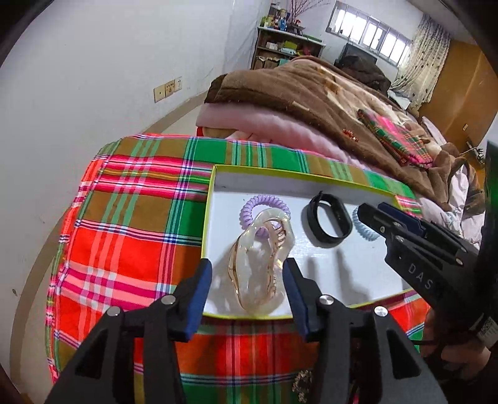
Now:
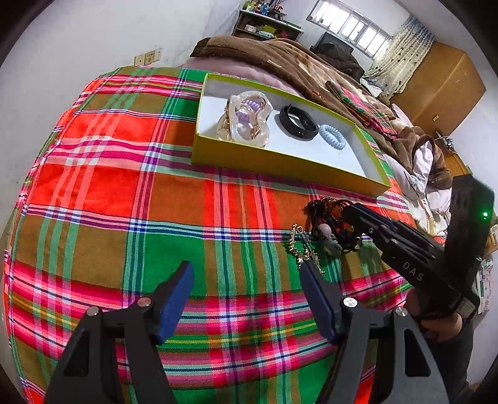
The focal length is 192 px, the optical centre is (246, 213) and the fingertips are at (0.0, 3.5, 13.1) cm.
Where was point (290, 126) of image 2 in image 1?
[319, 232]
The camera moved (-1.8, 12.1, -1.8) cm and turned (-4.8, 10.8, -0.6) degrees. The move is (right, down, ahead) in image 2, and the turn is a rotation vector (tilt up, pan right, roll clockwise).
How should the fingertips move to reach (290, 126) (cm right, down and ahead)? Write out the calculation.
Match in image 1: (319, 232)
Lens distortion: too large to triangulate
Estimated depth ≈ 23.2 cm
Right of the camera ≈ 6.0 cm
Down from the camera ≈ -11.6 cm
From the fingertips = (right, down, depth) − fingertips = (6.0, -11.6, 23.2) − (0.0, 3.5, 13.1) = (6.0, -15.1, 10.1) cm
Between the fingers? no
